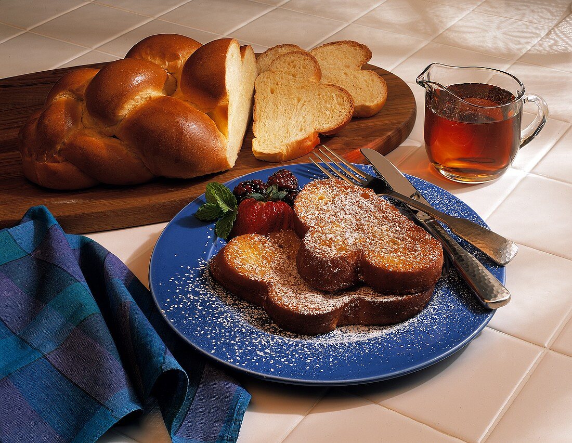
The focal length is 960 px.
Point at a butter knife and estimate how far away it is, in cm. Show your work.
Location: (450, 245)
Endpoints: (366, 148), (502, 305)
Apparent size = √((502 − 366)² + (305 − 148)²) = 208 px
Real size ≈ 16.0 cm
Depth = focal length × real size / apparent size = 960 × 16.0 / 208 = 73.8 cm
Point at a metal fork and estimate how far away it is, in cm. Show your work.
Location: (455, 223)
Endpoints: (314, 155), (514, 254)
Apparent size = √((514 − 314)² + (254 − 155)²) = 223 px
Real size ≈ 17.6 cm
Depth = focal length × real size / apparent size = 960 × 17.6 / 223 = 75.8 cm
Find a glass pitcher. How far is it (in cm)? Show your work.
Location: (476, 120)
Endpoints: (437, 63), (504, 170)
Apparent size = √((504 − 437)² + (170 − 63)²) = 126 px
Real size ≈ 11.3 cm
Depth = focal length × real size / apparent size = 960 × 11.3 / 126 = 86.1 cm
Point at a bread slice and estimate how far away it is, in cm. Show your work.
Location: (295, 296)
Endpoints: (212, 260), (415, 315)
Apparent size = √((415 − 212)² + (315 − 260)²) = 210 px
Real size ≈ 15.5 cm
Depth = focal length × real size / apparent size = 960 × 15.5 / 210 = 70.9 cm
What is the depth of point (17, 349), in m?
0.69
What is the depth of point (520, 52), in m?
1.14
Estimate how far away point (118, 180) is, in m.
0.86
